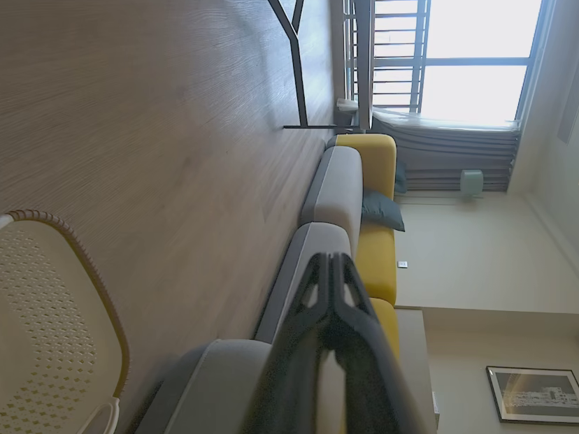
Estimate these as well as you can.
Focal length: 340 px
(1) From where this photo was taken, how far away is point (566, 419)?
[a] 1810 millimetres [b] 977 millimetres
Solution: [a]
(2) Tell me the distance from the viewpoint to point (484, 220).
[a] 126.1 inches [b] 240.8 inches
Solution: [a]
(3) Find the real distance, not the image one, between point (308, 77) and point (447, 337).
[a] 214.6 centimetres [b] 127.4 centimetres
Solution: [a]
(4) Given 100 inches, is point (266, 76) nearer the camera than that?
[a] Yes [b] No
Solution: [a]
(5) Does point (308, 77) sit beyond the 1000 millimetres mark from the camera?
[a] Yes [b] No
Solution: [a]
